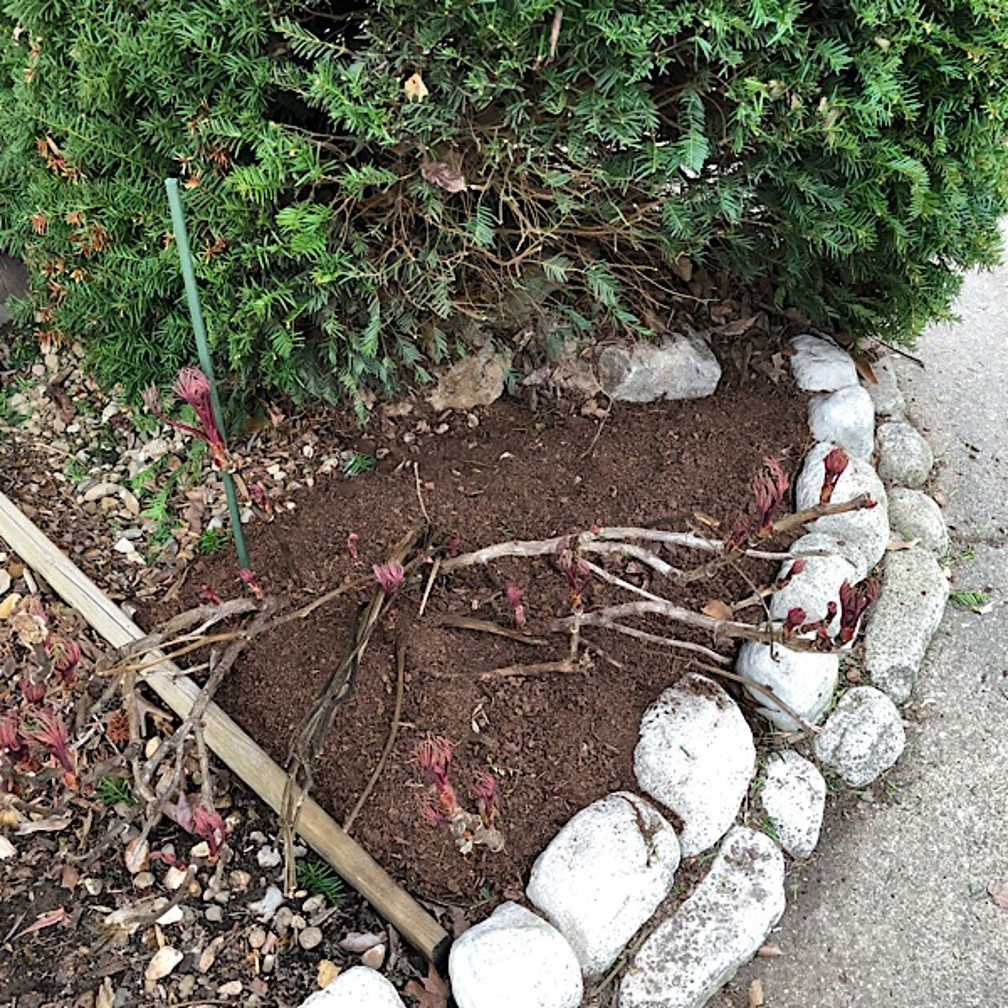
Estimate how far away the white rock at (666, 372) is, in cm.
334.2
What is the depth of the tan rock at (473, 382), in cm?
327.0
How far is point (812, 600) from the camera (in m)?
2.86
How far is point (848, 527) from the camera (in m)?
3.13
